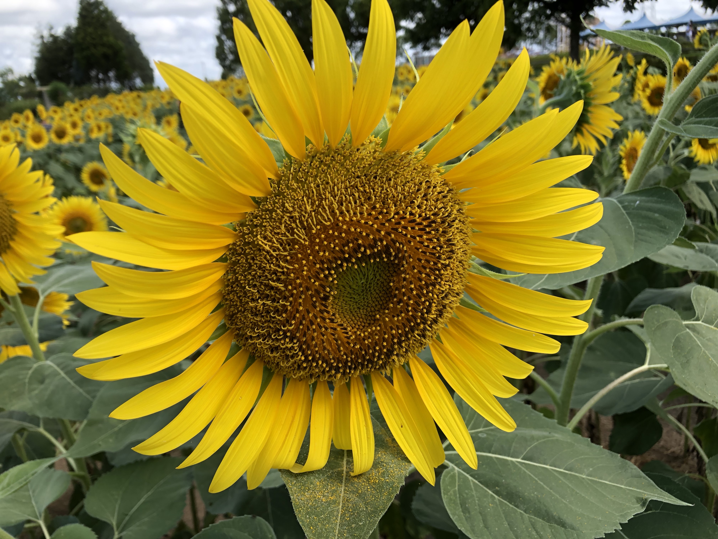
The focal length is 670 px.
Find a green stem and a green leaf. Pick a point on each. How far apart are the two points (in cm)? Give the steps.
Green stem: pixel (577, 353), depth ≈ 50.9 cm
Green leaf: pixel (622, 234), depth ≈ 42.1 cm
Offset in the image plane ≈ 8.5 cm
Depth offset = 50.9 − 42.1 = 8.8 cm
Straight-line distance = √(offset in the image plane² + depth offset²) = √(8.5² + 8.8²) = 12.2 cm
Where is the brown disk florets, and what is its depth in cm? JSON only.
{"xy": [347, 262], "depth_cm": 36.7}
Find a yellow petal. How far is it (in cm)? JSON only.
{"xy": [141, 251], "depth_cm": 32.5}
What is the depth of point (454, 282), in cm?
38.1
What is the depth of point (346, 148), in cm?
35.7
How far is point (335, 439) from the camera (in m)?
0.377
